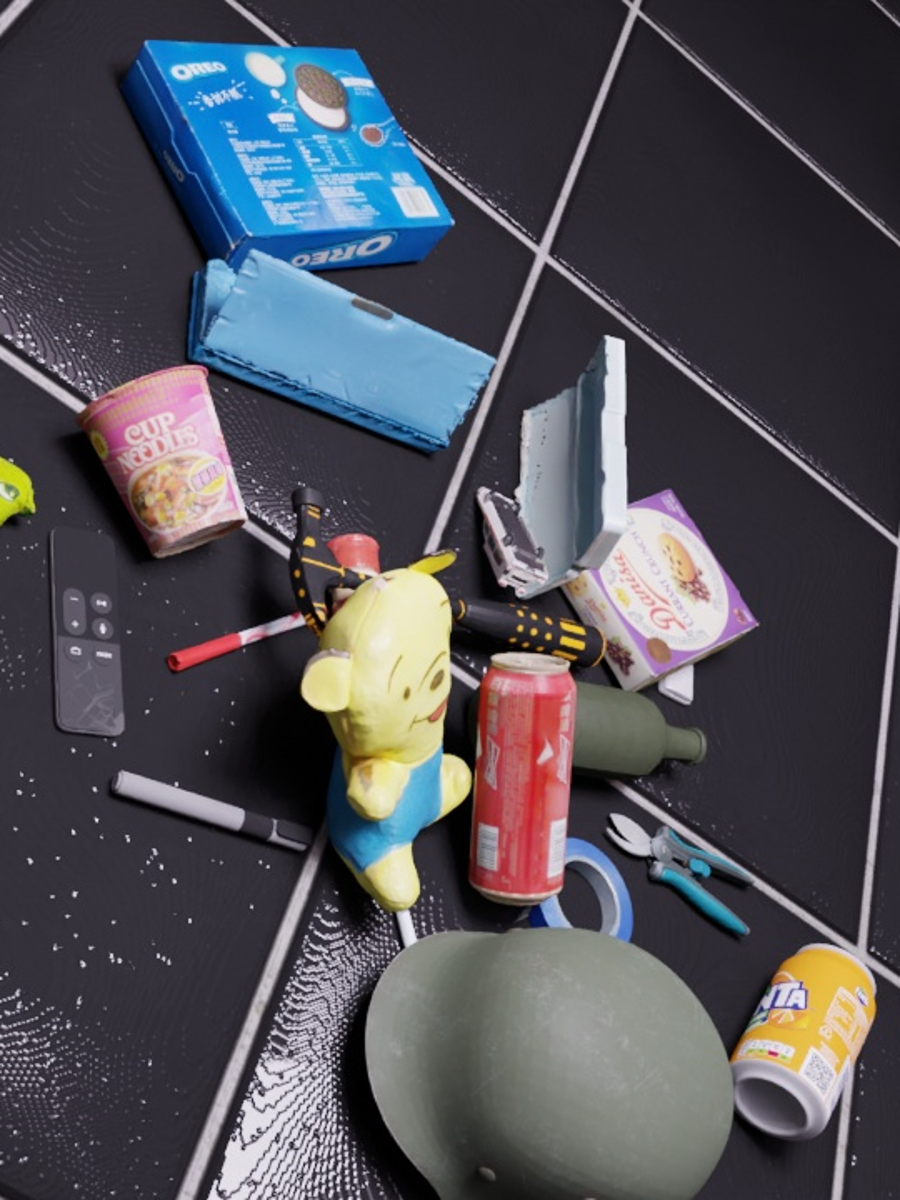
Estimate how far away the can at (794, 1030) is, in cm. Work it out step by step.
Opposite edges: (849, 951), (756, 1129)
Actual size across the view ≈ 15.2 cm
Apparent size = sqrt((849 - 756)^2 + (1129 - 951)^2) = 201 px
Focal length ≈ 1530 px
Distance = focal length * actual size / apparent size = 1530 * 15.2 / 201 = 115.7 cm
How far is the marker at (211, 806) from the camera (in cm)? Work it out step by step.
Opposite edges: (112, 780), (310, 842)
Actual size across the view ≈ 13.5 cm
Apparent size = sqrt((310 - 112)^2 + (842 - 780)^2) = 207 px
Distance = focal length * actual size / apparent size = 1530 * 13.5 / 207 = 99.8 cm
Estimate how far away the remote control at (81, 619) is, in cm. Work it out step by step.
Opposite edges: (81, 530), (90, 736)
Actual size across the view ≈ 13.5 cm
Apparent size = sqrt((90 - 81)^2 + (736 - 530)^2) = 206 px
Distance = focal length * actual size / apparent size = 1530 * 13.5 / 206 = 100.3 cm
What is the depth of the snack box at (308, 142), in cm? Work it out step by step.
Opposite edges: (124, 78), (451, 224)
Actual size across the view ≈ 30.0 cm
Apparent size = sqrt((451 - 124)^2 + (224 - 78)^2) = 358 px
Distance = focal length * actual size / apparent size = 1530 * 30.0 / 358 = 128.2 cm
